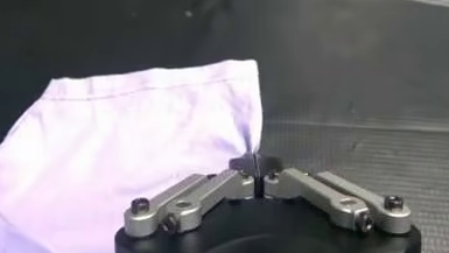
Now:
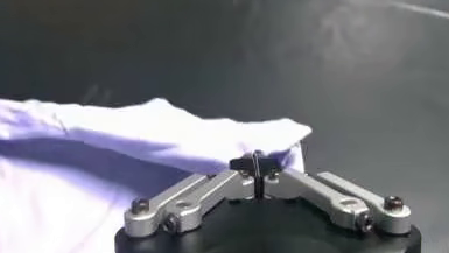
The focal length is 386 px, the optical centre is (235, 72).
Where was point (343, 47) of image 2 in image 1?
[363, 90]
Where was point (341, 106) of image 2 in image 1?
hidden
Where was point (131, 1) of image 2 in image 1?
[31, 34]
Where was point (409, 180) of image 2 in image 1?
out of view
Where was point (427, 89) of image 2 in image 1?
out of view
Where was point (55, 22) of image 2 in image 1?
out of view
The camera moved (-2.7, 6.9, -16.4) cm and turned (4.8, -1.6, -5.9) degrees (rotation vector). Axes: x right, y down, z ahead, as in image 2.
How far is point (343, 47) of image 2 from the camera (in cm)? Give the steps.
Same point in image 1: (363, 90)
Lens distortion: small
Without the rotation = (363, 90) rotated by (-4.8, 1.6, 5.9) degrees = (372, 137)
Shift in y = 137 - 47 = 90 px
Pixels from centre = 137 - 72 = 65 px
Depth = (focal length * move down - pixels from centre * move ahead) / shift = (386 * 6.9 - 65 * (-16.4)) / 90 = (2663.4 - (-1066)) / 90 = 3729.4 / 90 = 41.4 cm
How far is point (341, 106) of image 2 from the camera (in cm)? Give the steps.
Same point in image 1: hidden, so can't triangulate
Estimated depth ~ 34.7 cm
